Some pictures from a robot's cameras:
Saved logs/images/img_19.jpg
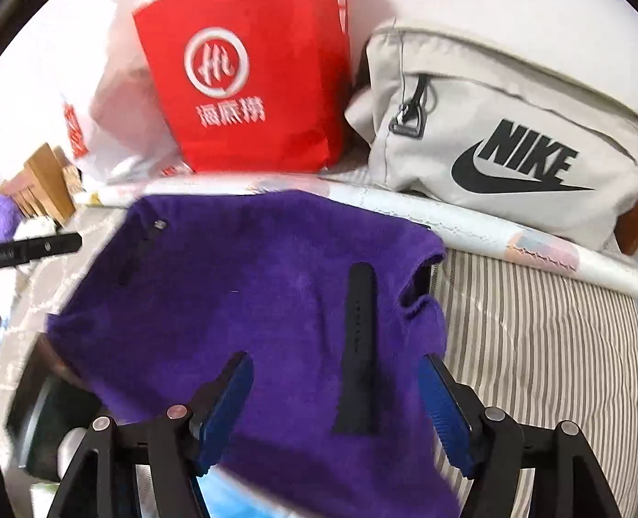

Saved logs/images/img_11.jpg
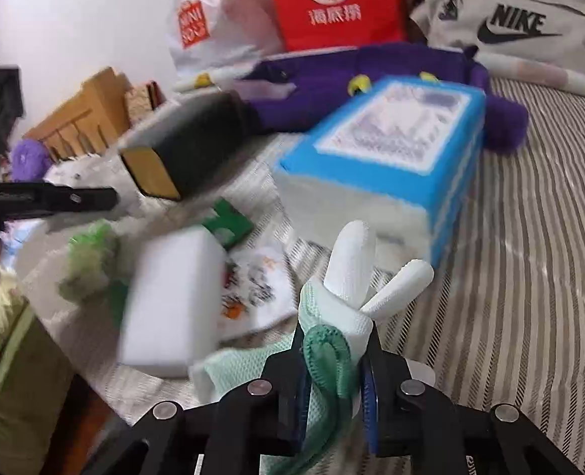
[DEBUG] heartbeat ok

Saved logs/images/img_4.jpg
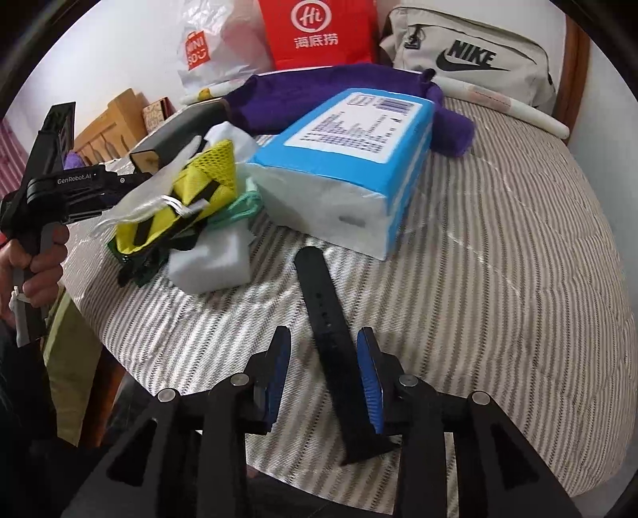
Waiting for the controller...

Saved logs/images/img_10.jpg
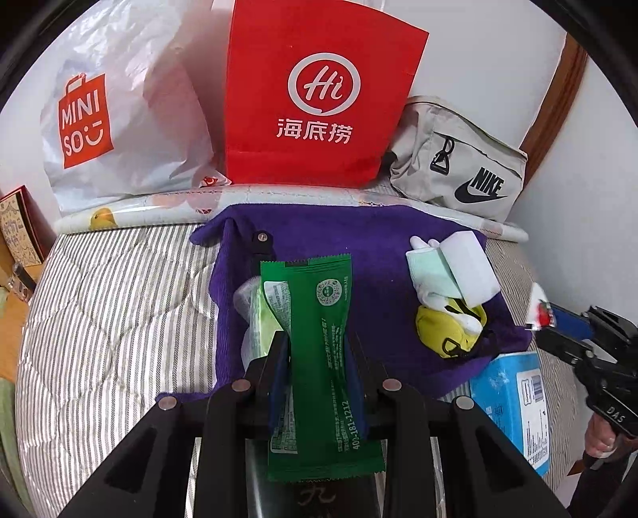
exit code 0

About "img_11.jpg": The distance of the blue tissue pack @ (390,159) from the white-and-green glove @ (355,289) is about 7cm.
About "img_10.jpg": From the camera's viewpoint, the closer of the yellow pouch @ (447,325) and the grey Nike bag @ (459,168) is the yellow pouch.
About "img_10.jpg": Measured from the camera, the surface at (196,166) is 26cm away.
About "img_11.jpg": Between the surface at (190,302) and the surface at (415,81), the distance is 22cm.
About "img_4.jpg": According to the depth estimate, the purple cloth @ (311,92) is 34cm from the camera.
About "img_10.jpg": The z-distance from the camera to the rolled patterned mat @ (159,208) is 23cm.
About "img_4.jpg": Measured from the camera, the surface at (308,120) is 15cm away.
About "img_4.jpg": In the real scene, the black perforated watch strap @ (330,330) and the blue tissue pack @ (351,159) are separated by 9cm, point to point.
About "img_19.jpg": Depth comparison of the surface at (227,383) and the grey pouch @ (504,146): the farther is the grey pouch @ (504,146).
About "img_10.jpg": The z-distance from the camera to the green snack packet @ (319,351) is 11cm.
